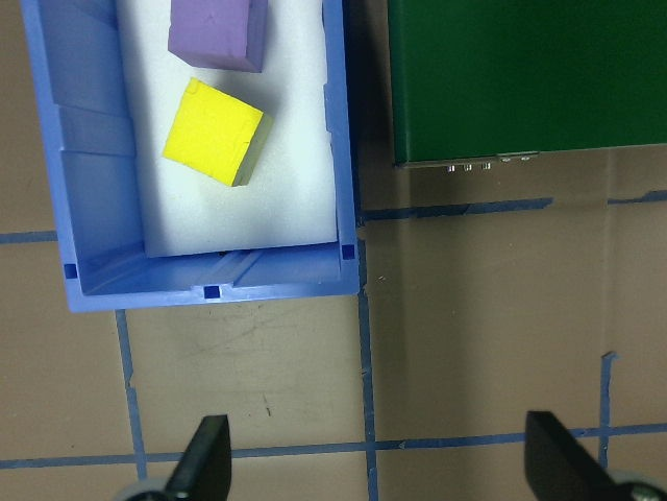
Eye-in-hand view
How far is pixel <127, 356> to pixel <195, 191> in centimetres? About 18.8 cm.
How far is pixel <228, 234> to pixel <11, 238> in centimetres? About 22.0 cm.
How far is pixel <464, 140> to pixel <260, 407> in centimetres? About 32.2 cm.
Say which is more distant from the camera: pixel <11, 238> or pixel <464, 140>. Pixel <11, 238>.
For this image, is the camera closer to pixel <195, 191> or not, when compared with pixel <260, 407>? Yes.
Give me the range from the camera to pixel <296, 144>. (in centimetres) About 41.6 cm.
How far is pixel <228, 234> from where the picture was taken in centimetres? About 42.8 cm.
